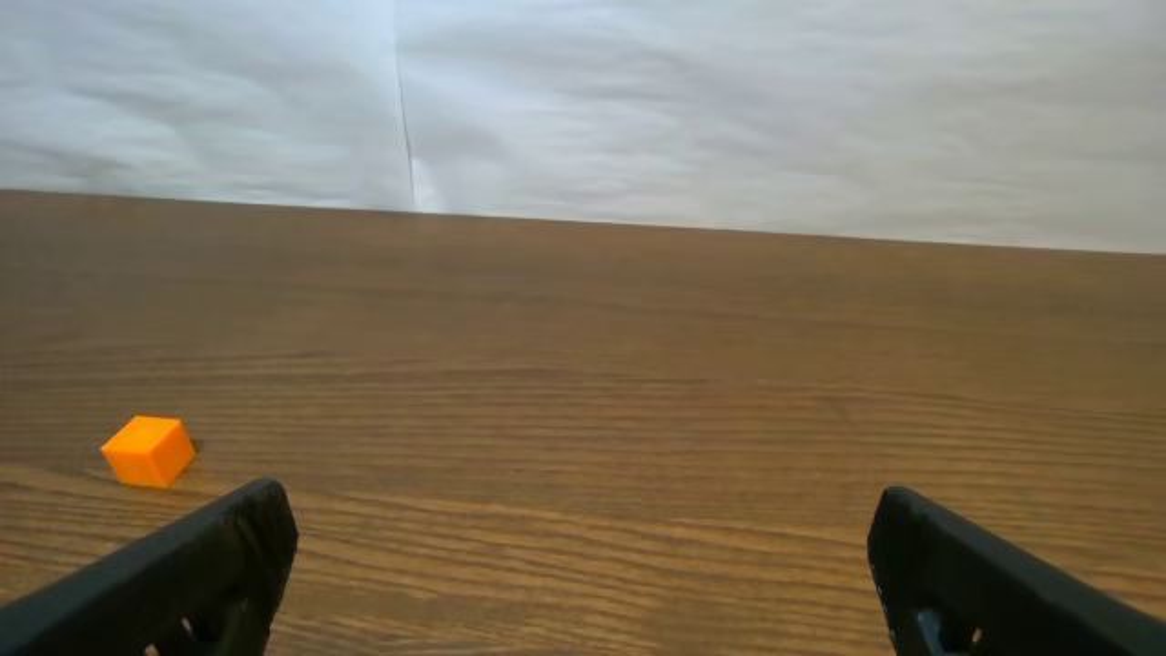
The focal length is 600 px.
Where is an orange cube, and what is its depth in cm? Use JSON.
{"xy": [148, 452], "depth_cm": 30.9}
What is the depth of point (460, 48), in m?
0.55
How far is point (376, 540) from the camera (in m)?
0.29
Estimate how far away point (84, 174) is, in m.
0.66
